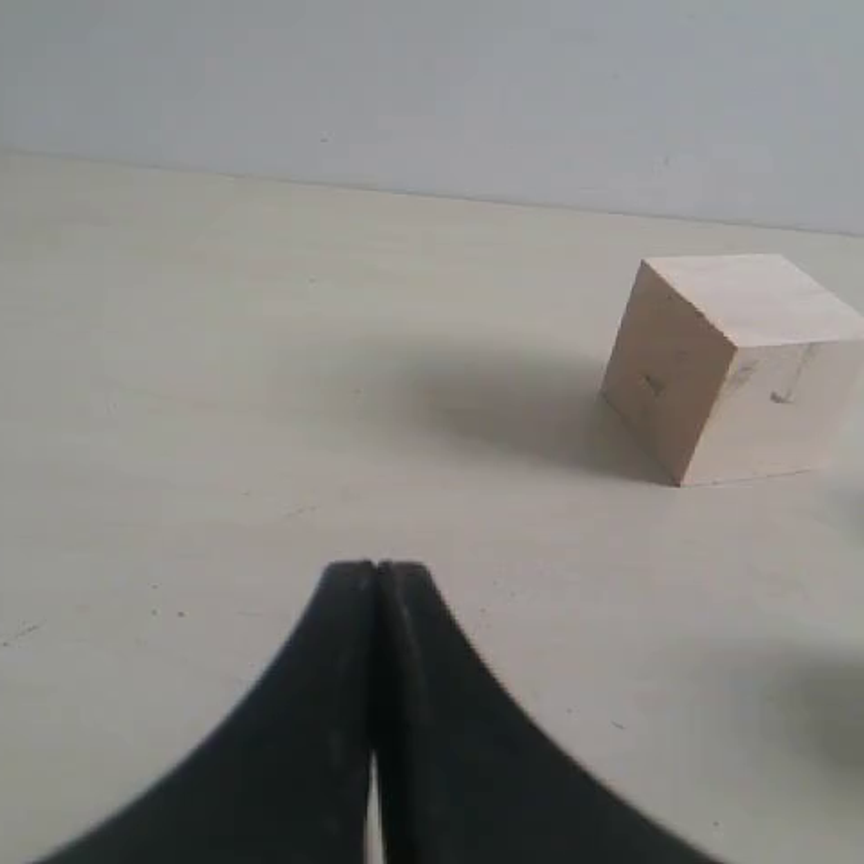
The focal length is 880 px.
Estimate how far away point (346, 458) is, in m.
0.407
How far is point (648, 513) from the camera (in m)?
0.398
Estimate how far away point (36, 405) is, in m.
0.415
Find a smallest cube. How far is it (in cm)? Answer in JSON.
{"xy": [740, 359], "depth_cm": 37.5}
